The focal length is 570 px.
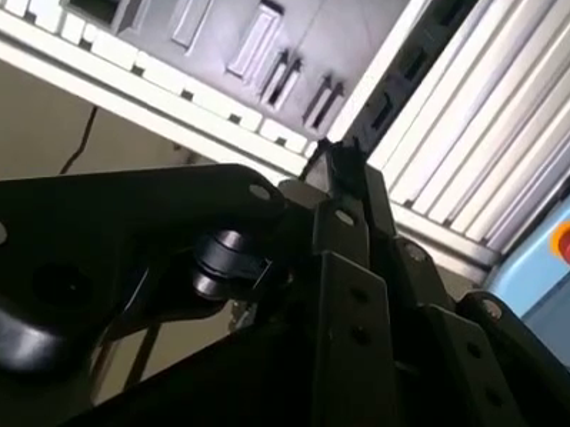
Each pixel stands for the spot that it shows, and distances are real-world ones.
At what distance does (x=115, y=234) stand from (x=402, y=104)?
9.8 cm

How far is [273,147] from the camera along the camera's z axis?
450 mm

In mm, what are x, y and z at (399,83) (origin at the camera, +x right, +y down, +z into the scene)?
(32, -37, 158)

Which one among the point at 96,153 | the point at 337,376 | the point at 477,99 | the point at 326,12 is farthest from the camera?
the point at 96,153

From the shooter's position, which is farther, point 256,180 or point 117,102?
point 117,102

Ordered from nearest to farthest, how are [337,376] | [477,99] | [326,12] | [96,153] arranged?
[337,376]
[326,12]
[477,99]
[96,153]

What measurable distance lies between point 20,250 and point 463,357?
64mm

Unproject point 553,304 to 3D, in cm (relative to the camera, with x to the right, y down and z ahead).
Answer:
(23.0, 7.9, 46.8)

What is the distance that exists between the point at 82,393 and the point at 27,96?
1322mm

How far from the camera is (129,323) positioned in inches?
3.77

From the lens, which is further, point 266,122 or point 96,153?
point 96,153

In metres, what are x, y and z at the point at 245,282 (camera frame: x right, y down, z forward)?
(-0.007, 0.013, 0.108)

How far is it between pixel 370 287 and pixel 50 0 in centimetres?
39.1

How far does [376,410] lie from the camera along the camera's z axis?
0.229ft

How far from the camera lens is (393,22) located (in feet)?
1.28

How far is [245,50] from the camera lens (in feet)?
1.30

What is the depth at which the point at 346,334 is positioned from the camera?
3.17 inches

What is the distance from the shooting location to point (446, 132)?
43.6cm

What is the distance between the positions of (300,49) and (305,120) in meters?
0.05

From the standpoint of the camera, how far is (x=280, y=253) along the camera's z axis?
109mm

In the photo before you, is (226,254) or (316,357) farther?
(226,254)

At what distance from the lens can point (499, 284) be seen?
456mm

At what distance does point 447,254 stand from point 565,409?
1.360 ft
